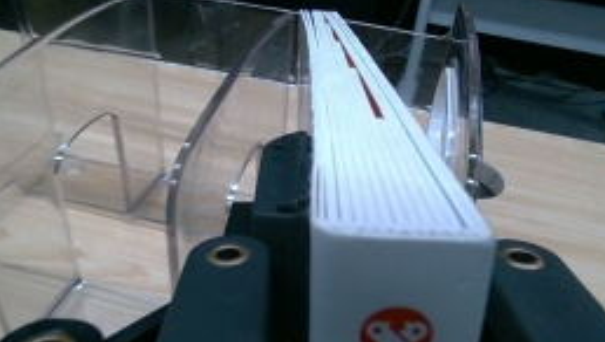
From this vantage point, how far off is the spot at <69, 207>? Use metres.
It's 0.309m away.
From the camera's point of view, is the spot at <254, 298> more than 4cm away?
Yes.
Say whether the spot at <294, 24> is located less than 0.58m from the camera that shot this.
Yes.
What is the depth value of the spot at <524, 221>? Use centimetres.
Maybe 32.7cm.
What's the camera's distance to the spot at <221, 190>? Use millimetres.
189mm from the camera.
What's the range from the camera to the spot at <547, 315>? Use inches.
Maybe 2.5in.
